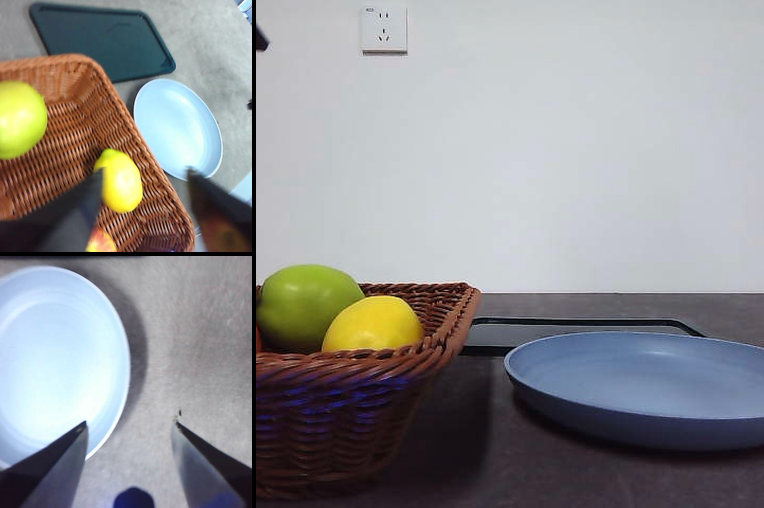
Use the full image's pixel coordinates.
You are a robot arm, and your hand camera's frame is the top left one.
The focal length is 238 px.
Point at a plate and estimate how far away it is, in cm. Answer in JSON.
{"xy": [178, 128], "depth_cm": 46.3}
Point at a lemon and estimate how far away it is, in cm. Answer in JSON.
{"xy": [121, 181], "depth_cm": 27.4}
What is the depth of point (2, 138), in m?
0.223
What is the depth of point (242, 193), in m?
0.488
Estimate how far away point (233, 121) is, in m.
0.576
